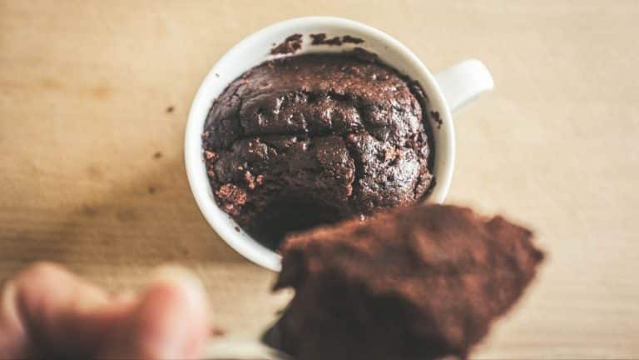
Of the pair the chocolate cake crust near <316, 142> and point <71, 176>, the one farther out is point <71, 176>.
The mug rim near <199, 124> lies at roughly 28.6 cm from the camera.
In this image, the depth of the mug handle near <463, 83> is roughly 29.4 cm.
The actual distance between the white ceramic mug near <374, 42> and the chocolate cake crust near <316, 142> is close to 4.1 cm.
